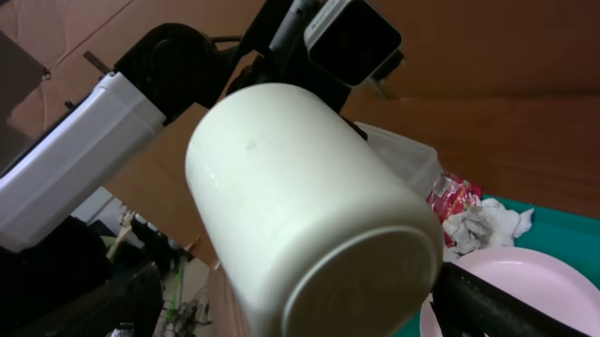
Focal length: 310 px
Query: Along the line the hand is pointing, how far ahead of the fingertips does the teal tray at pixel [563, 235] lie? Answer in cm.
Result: 22.6 cm
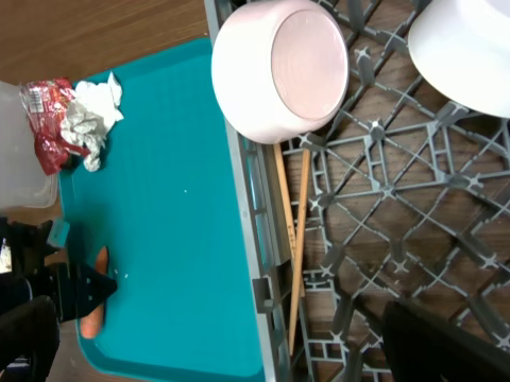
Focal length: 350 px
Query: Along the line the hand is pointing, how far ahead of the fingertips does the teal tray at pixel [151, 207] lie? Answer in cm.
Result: 32.6 cm
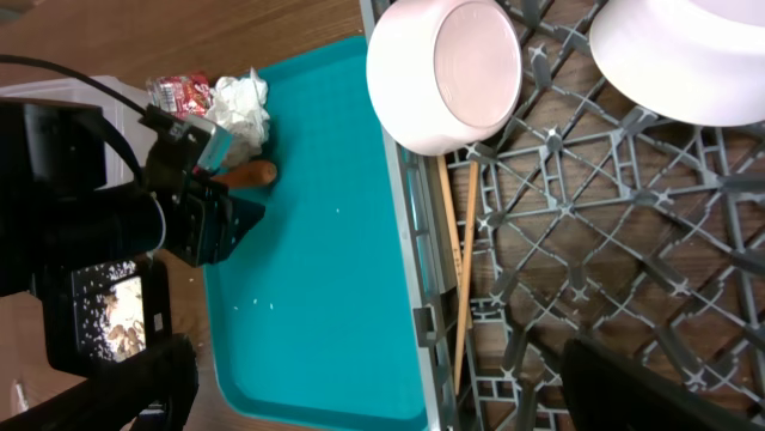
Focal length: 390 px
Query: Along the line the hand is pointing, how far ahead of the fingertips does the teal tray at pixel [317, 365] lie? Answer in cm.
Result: 26.0 cm
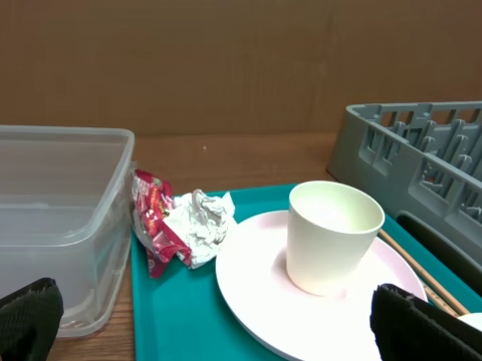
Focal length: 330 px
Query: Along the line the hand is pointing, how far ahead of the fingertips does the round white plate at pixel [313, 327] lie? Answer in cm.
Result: 11.8 cm
